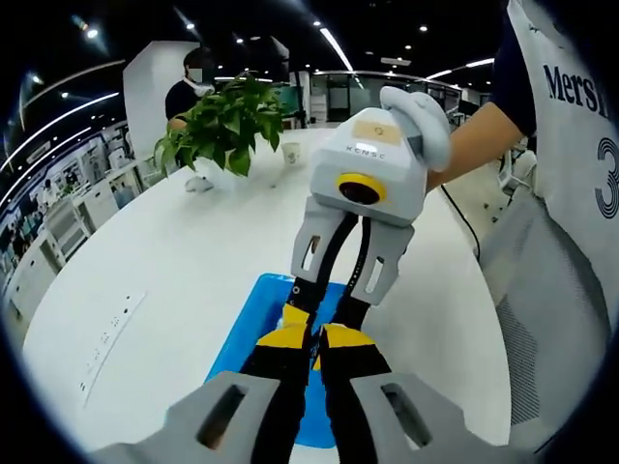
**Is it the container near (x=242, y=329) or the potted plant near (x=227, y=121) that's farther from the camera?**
The potted plant, I'd say.

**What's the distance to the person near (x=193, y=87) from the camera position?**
Maybe 880 millimeters.

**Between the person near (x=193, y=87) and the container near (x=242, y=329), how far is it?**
1412 millimeters

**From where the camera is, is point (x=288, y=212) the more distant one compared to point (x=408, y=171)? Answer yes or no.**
yes

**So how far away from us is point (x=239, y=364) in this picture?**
About 172 millimeters from the camera.

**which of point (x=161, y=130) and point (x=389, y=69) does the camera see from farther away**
Point (x=389, y=69) is deeper.

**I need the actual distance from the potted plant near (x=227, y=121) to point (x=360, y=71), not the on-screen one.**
Approximately 6139 millimeters.

